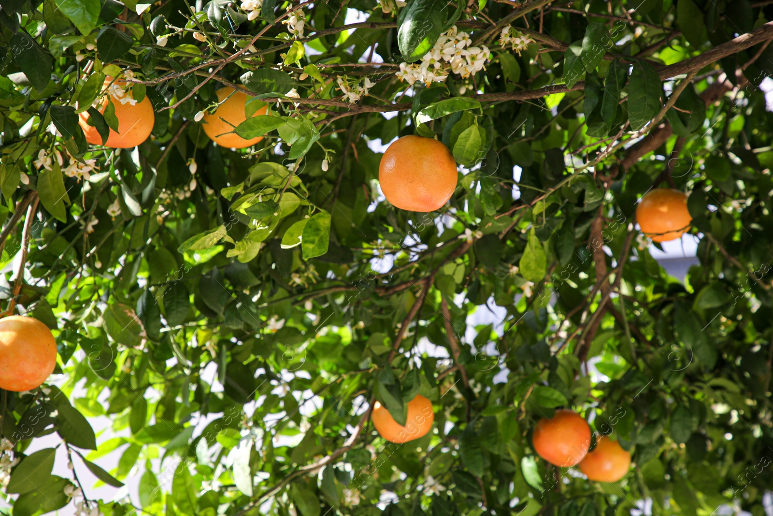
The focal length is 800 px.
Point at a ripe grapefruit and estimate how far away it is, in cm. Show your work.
Pixel: (417, 174)
Opposite edges: (381, 159), (455, 188)
Size in pixels = √((455 - 381)² + (188 - 159)²) = 79 px
Actual size ≈ 9.6 cm
Depth = focal length × actual size / size in pixels = 800 × 9.6 / 79 = 97.2 cm
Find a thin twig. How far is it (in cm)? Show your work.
Pixel: (23, 255)
Opposite edges: (11, 315), (35, 196)
Size in pixels = √((35 - 11)² + (315 - 196)²) = 121 px
Actual size ≈ 16.8 cm
Depth = focal length × actual size / size in pixels = 800 × 16.8 / 121 = 111.1 cm
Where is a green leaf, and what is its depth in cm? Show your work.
Pixel: (643, 94)
Opposite edges: (640, 128), (647, 63)
Size in pixels = √((647 - 640)² + (128 - 63)²) = 65 px
Actual size ≈ 8.0 cm
Depth = focal length × actual size / size in pixels = 800 × 8.0 / 65 = 98.5 cm
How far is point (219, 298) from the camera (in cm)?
125.9
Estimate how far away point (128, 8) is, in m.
0.99
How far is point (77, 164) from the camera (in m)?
1.14
